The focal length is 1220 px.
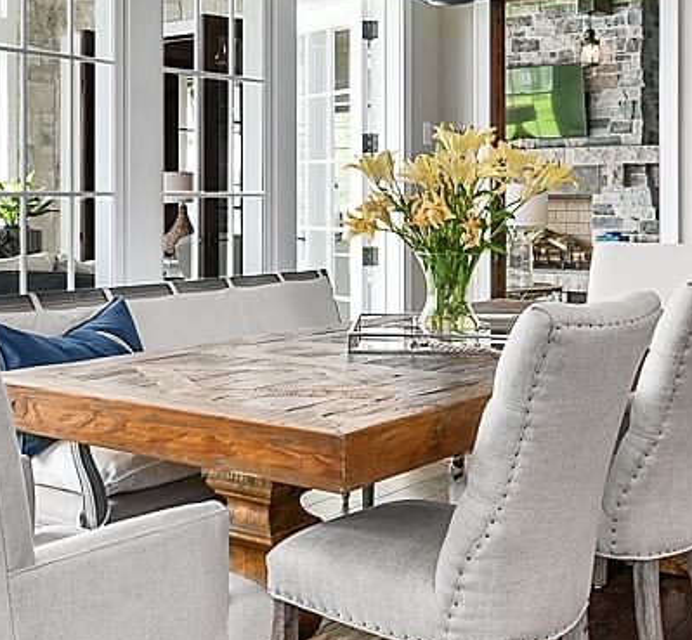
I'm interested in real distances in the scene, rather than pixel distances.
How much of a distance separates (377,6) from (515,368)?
458 centimetres

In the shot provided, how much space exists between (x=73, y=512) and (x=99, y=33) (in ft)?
6.97

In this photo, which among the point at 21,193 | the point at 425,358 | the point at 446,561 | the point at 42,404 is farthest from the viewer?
the point at 21,193

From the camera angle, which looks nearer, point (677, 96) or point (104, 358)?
point (104, 358)

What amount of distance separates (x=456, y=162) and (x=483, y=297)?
3.79 m

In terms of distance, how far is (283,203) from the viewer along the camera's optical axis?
210 inches

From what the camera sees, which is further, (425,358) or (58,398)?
(425,358)

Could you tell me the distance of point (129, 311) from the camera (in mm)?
3577

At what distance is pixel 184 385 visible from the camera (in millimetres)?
2414

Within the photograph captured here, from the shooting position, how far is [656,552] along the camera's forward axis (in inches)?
101

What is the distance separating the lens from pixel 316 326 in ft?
14.6

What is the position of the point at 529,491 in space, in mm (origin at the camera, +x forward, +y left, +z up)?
(1966, -297, -278)

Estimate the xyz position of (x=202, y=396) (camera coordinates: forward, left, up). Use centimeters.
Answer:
(227, 27, -14)

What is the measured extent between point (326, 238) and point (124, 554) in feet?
14.8

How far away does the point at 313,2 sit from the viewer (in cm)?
624

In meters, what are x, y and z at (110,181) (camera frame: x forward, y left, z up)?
(4.50, 0.87, 0.51)

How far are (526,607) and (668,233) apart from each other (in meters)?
4.21

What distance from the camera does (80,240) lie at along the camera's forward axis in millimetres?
4404

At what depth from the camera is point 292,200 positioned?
5391 millimetres

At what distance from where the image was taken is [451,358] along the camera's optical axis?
2.85 m

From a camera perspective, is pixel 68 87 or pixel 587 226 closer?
pixel 68 87

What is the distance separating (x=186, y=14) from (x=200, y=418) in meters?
3.11

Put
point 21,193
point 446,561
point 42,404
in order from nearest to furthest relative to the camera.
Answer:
point 446,561 < point 42,404 < point 21,193
